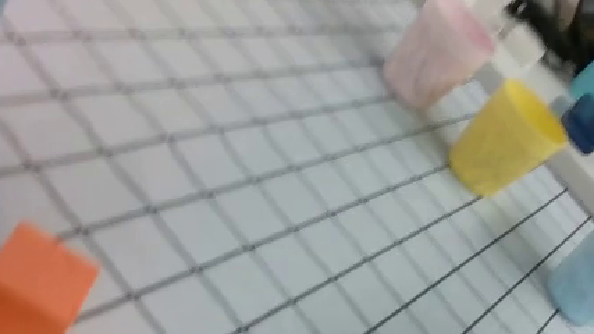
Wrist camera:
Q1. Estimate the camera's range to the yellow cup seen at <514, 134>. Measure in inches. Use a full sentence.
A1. The distance between the lens and the yellow cup seen at <514, 134> is 32.0in.

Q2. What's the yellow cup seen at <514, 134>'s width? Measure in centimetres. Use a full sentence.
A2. The estimated width of the yellow cup seen at <514, 134> is 7.8cm.

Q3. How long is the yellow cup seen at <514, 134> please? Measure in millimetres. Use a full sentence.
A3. In the real world, the longest dimension of the yellow cup seen at <514, 134> is about 114mm.

